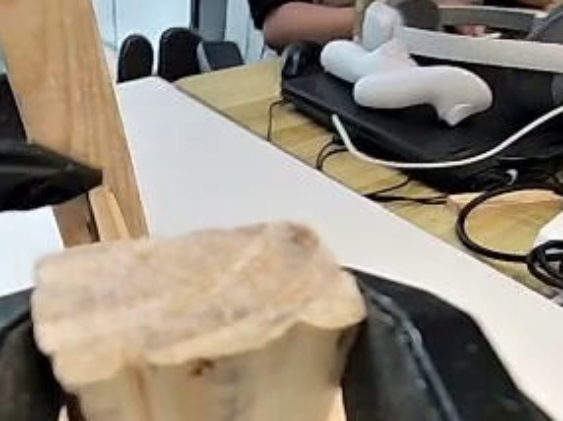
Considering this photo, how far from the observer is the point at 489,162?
588 mm

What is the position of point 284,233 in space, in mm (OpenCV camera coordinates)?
(0, 4, 92)

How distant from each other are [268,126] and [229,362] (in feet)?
1.935

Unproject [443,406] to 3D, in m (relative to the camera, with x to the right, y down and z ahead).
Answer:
(0.016, 0.020, 0.063)

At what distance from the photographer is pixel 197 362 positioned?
0.246 feet

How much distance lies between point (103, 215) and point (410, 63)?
0.512 meters

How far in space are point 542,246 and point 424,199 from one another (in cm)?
11.7

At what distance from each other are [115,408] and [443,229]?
471mm

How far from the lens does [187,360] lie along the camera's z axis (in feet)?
0.243

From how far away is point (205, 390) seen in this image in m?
0.079

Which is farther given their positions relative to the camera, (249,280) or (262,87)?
(262,87)

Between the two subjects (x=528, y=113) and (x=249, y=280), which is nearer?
(x=249, y=280)

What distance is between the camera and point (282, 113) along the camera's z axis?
0.690 metres

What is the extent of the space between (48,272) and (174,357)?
2.4cm

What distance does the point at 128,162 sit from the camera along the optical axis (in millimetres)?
222

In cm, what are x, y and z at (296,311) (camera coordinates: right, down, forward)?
(0.2, 1.4, 8.0)

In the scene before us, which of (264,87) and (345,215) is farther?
(264,87)

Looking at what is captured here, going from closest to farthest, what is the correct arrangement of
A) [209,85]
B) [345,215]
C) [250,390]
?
[250,390] < [345,215] < [209,85]

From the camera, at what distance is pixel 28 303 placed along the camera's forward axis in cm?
7.7

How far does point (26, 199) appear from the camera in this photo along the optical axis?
200 millimetres

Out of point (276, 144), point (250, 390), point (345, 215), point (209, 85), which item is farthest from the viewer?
point (209, 85)

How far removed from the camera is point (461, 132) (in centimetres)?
62.5

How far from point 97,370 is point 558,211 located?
21.85 inches
